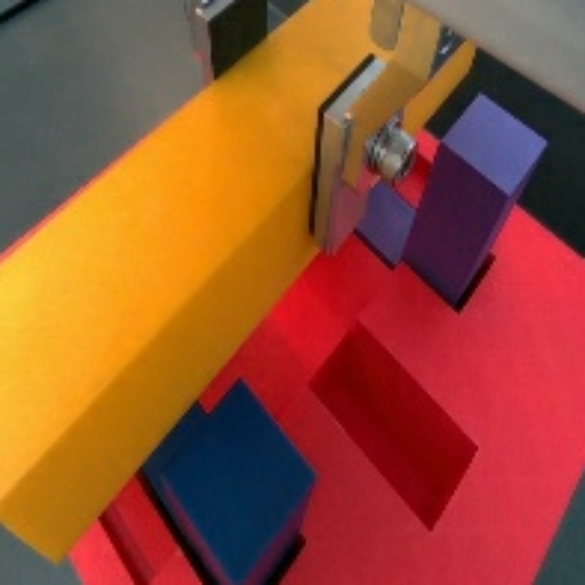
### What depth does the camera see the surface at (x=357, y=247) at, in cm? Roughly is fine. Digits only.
24

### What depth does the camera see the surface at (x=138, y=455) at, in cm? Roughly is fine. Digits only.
11

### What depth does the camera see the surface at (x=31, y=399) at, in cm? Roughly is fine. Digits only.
9

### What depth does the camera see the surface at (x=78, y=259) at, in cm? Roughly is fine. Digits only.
10

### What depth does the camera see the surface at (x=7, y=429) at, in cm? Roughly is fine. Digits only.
9

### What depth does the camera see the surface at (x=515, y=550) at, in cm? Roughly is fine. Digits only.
18

